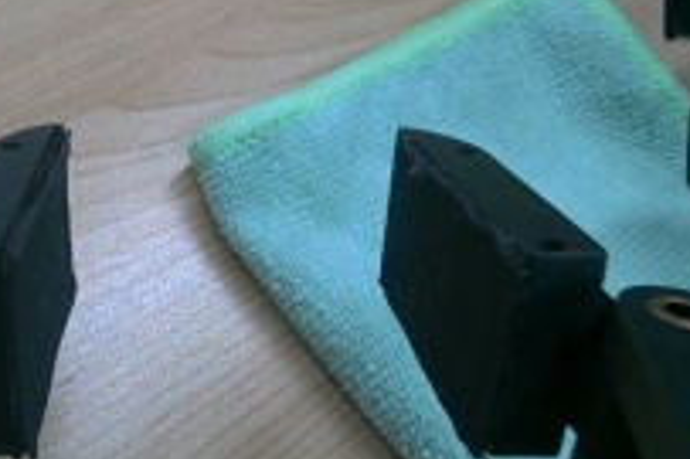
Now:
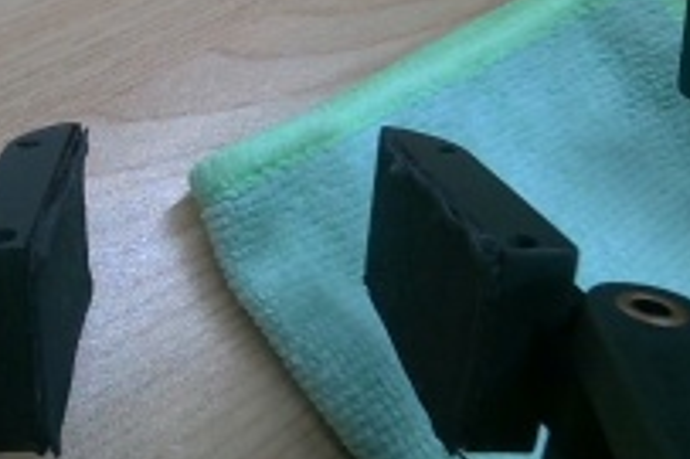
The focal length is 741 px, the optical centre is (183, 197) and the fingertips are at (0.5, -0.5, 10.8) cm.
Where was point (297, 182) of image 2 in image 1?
[274, 149]
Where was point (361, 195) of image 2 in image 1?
[327, 160]
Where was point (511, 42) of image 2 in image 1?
[455, 35]
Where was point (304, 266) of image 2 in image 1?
[282, 216]
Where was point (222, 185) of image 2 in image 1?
[213, 152]
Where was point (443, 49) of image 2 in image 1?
[397, 42]
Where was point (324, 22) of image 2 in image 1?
[301, 26]
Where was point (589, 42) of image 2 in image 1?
[523, 34]
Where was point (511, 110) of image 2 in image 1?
[455, 91]
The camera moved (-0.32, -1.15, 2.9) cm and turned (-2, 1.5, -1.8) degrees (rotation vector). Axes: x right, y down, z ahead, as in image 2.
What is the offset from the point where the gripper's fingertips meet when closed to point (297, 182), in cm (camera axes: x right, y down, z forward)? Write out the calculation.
In image 1: (274, 149)
Lens distortion: small
Corrected for the turn = (274, 149) rotated by (2, -1.5, 1.8) degrees = (256, 126)
Shift in y = 126 - 182 = -56 px
Pixels from centre = 126 - 197 = -71 px
Depth = (focal length · move down - pixels from centre · move ahead) / shift = (741 · (-1.15) - (-71) · 2.9) / (-56) = (-852.15 - (-205.9)) / (-56) = -646.25 / (-56) = 11.5 cm
Right of the camera = (x - centre x) · depth / focal length = (297 - 183) · 11.5 / 741 = 1.8 cm
Down from the camera = (y - centre y) · depth / focal length = (182 - 197) · 11.5 / 741 = -0.2 cm
Offset = (right, down, depth) - fingertips = (1.8, -0.2, 11.5) - (0.5, -0.5, 10.8) = (1.3, 0.3, 0.7) cm
Is that point where the fingertips would close? maybe
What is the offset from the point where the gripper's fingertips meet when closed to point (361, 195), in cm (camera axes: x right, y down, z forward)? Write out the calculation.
In image 1: (327, 160)
Lens distortion: small
Corrected for the turn = (327, 160) rotated by (2, -1.5, 1.8) degrees = (309, 138)
Shift in y = 138 - 195 = -57 px
Pixels from centre = 138 - 197 = -59 px
Depth = (focal length · move down - pixels from centre · move ahead) / shift = (741 · (-1.15) - (-59) · 2.9) / (-57) = (-852.15 - (-171.1)) / (-57) = -681.05 / (-57) = 11.9 cm
Right of the camera = (x - centre x) · depth / focal length = (361 - 183) · 11.9 / 741 = 2.9 cm
Down from the camera = (y - centre y) · depth / focal length = (195 - 197) · 11.9 / 741 = 0.0 cm
Offset = (right, down, depth) - fingertips = (2.9, 0.0, 11.9) - (0.5, -0.5, 10.8) = (2.4, 0.5, 1.1) cm
Is that point where the fingertips would close? maybe
